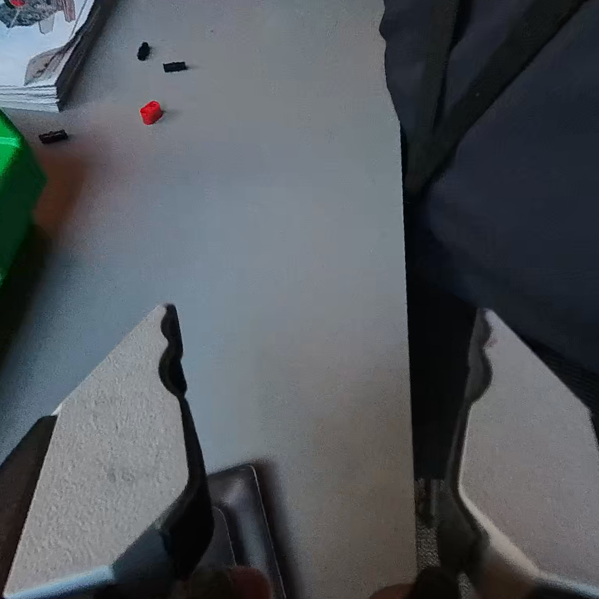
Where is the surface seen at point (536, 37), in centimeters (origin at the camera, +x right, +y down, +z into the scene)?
(10.0, -10.8, 18.7)

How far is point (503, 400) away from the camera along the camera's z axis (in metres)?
0.086

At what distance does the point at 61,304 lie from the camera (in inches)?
9.36

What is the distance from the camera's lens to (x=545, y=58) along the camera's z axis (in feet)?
0.616

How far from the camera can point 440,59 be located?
0.780 feet

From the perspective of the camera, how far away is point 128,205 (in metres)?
0.276

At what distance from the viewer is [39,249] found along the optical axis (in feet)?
0.843

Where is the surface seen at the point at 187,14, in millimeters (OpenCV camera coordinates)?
(-88, -228, 386)

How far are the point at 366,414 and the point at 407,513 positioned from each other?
0.048 m

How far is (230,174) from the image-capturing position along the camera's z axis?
0.291 meters

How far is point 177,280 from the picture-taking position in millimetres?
247

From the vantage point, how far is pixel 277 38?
0.373 m

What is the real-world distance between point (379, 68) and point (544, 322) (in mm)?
241

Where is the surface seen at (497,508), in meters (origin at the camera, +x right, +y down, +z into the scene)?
(0.032, 0.034, 0.064)
